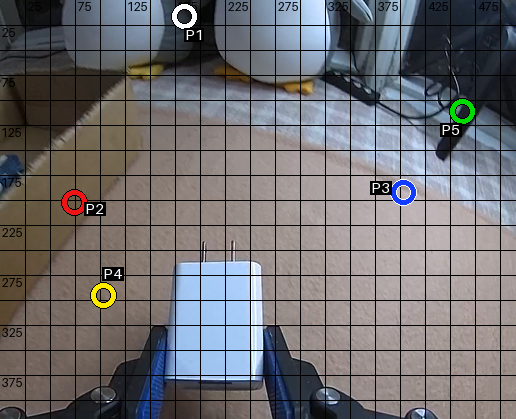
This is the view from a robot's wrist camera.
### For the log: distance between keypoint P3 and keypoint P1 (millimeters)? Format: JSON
{"value_mm": 285}

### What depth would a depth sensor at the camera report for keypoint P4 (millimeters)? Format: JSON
{"value_mm": 158}

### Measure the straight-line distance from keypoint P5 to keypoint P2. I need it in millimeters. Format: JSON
{"value_mm": 330}

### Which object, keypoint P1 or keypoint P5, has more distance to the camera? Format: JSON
{"value": "keypoint P1"}

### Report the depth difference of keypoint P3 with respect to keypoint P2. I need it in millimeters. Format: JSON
{"value_mm": 65}

